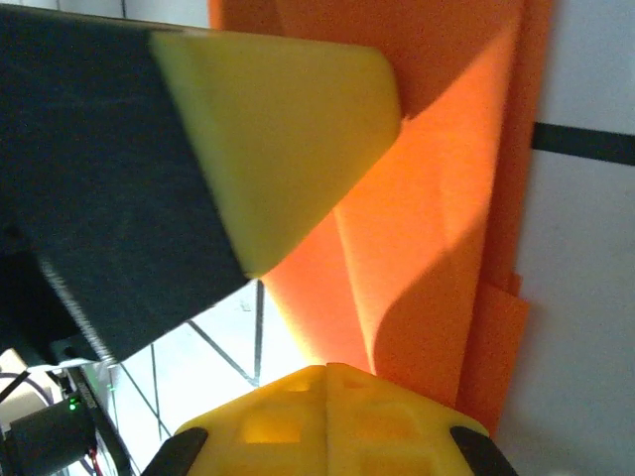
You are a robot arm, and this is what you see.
[INFO] farther item, point (x=107, y=296) vs the orange paper @ (x=437, y=248): orange paper @ (x=437, y=248)
[INFO] sensor-to-point (x=571, y=238) distance (inches): 2.4
[INFO] point (x=246, y=253) z distance from camera (inches): 2.3
[INFO] real distance point (x=246, y=253) to the orange paper @ (x=437, y=248) (inches): 1.5
[INFO] camera depth of point (x=491, y=200) (inches): 2.6
